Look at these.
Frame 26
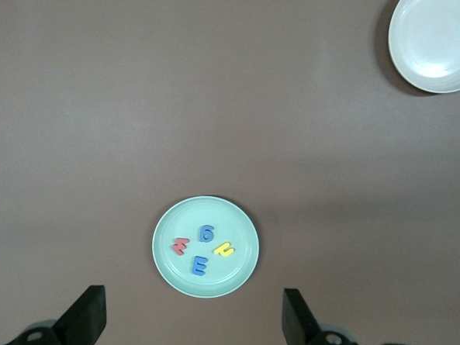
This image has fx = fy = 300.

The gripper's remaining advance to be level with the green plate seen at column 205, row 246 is 41.3 centimetres.
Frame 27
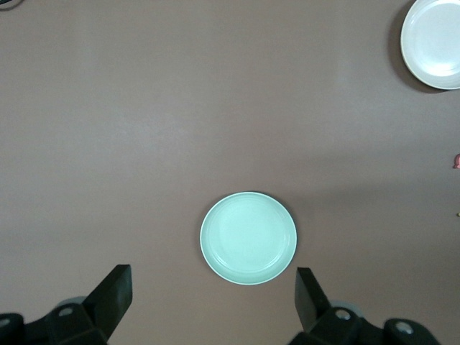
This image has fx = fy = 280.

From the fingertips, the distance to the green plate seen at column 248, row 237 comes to 44.0 centimetres.
